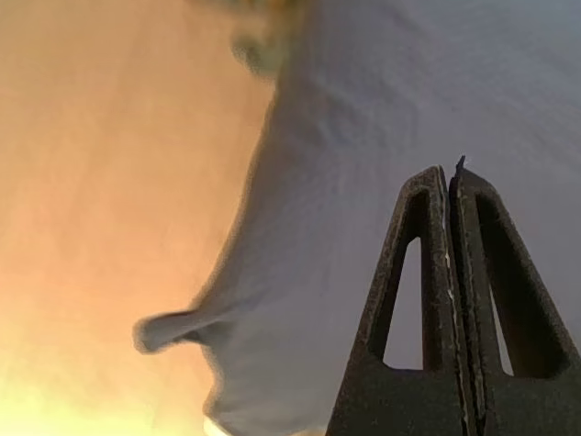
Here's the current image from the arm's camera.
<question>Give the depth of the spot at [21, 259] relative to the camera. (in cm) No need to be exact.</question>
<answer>About 88cm</answer>
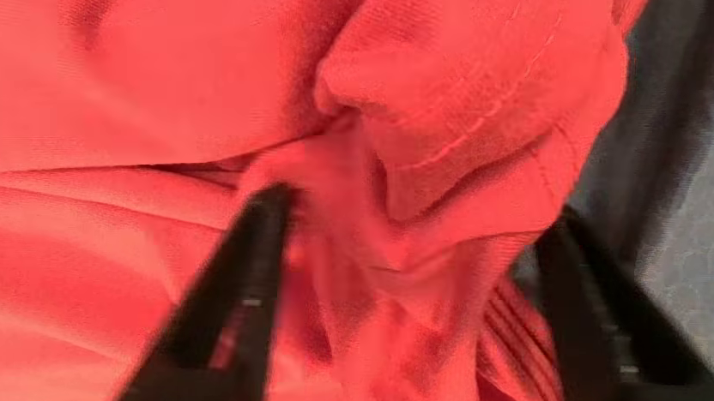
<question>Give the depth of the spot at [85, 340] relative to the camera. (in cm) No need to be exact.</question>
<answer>About 14cm</answer>
